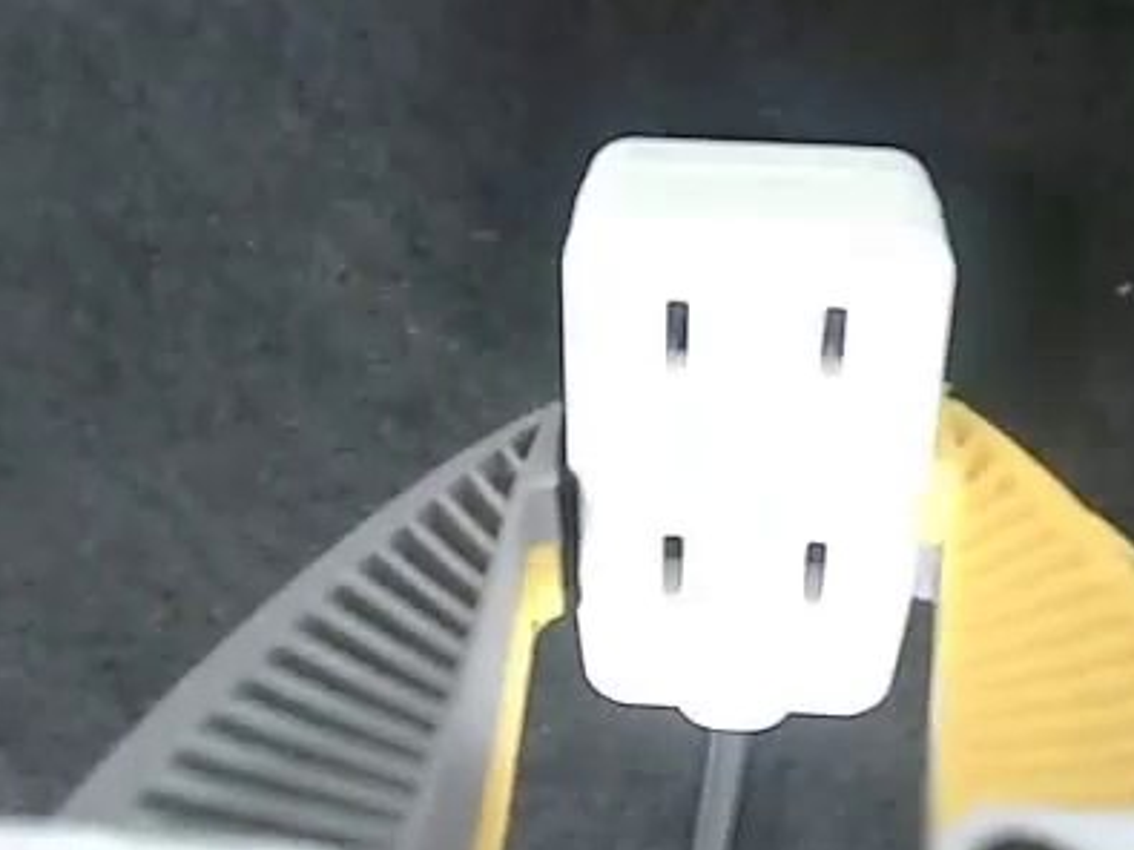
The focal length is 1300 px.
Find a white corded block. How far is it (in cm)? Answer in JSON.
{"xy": [759, 291], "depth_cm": 9.6}
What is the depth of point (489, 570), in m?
0.101
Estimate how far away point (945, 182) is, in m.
0.119
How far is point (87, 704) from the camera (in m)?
0.147
